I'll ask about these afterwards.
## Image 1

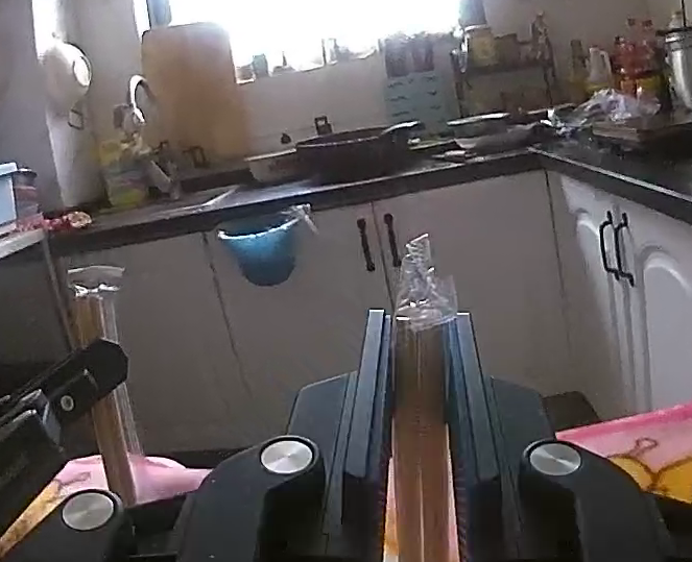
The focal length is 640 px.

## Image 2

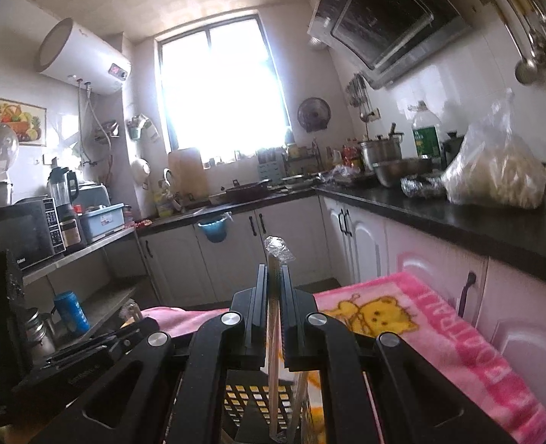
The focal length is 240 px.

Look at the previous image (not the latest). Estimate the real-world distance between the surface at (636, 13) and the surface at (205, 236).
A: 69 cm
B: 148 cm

B

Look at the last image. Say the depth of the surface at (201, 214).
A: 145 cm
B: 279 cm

A

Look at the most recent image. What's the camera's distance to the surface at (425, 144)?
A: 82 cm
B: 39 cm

A

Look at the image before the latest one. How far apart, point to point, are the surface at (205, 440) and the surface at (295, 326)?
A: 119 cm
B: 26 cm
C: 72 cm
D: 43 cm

D

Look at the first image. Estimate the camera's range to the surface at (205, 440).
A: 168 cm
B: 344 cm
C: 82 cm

A

